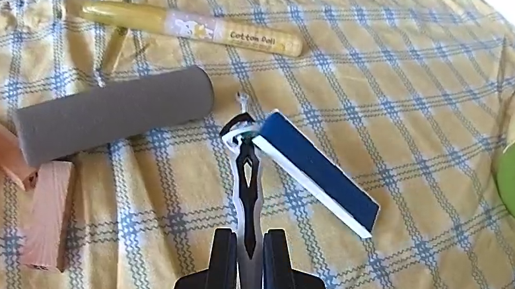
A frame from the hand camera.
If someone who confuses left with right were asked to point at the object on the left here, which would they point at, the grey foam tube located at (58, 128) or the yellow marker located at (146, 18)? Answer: The yellow marker
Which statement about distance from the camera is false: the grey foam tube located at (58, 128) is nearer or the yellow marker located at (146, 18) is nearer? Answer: The yellow marker is nearer
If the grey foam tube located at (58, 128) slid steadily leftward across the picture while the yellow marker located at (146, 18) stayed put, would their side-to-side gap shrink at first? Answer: No
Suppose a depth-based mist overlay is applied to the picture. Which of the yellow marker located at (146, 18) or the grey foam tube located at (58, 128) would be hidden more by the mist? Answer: The yellow marker
